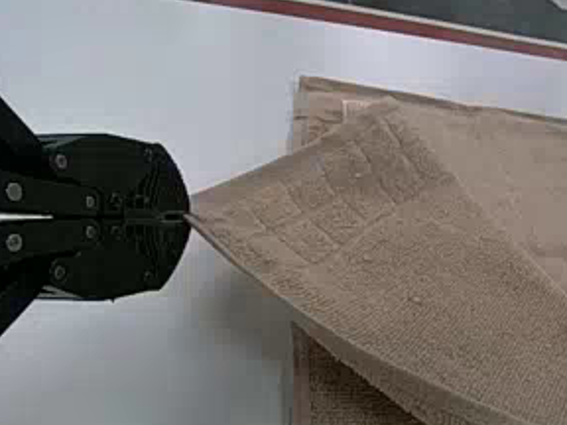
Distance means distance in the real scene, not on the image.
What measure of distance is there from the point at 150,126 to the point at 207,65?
0.354 feet

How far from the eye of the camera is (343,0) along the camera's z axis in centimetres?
303.2

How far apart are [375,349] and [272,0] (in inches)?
116.82

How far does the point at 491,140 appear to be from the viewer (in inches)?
15.02

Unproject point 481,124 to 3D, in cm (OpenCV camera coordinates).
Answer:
(19.3, -8.6, 39.7)

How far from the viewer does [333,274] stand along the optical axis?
244 millimetres

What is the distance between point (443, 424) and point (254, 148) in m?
0.228

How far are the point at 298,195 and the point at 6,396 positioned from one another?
184mm

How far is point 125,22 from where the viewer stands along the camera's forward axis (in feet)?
1.486

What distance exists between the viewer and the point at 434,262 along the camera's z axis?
0.839 feet

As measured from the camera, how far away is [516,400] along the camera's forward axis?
0.671 ft

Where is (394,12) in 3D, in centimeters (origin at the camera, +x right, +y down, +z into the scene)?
(81.0, -145.2, 302.3)

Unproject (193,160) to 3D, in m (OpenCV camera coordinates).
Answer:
(-0.063, -0.038, 0.318)

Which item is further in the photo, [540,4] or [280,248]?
[540,4]

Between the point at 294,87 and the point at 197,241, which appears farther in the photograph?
the point at 294,87

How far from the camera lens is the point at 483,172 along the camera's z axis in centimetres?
34.5

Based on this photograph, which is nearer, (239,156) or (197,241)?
(197,241)

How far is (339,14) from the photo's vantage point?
282.7 cm

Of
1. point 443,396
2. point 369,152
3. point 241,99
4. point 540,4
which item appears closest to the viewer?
point 443,396

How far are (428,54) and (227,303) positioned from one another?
411 millimetres

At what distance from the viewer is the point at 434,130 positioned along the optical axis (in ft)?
1.242

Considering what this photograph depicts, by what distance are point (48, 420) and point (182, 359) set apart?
0.189 feet

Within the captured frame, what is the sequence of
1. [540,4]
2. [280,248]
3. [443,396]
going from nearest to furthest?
[443,396]
[280,248]
[540,4]
